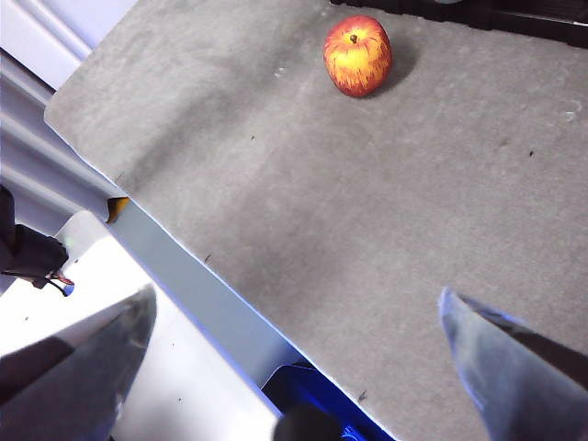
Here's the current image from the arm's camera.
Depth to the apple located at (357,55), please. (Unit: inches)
About 16.0 in from the camera.
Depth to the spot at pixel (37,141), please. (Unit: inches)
About 54.5 in from the camera.
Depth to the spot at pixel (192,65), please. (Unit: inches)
About 24.4 in from the camera.
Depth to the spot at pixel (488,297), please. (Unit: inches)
About 12.5 in from the camera.
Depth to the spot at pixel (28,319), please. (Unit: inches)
About 20.6 in from the camera.
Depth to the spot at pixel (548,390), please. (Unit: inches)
About 3.4 in from the camera.
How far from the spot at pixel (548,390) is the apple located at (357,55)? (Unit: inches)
~14.8 in
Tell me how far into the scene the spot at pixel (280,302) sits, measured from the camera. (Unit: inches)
Roughly 15.3 in.
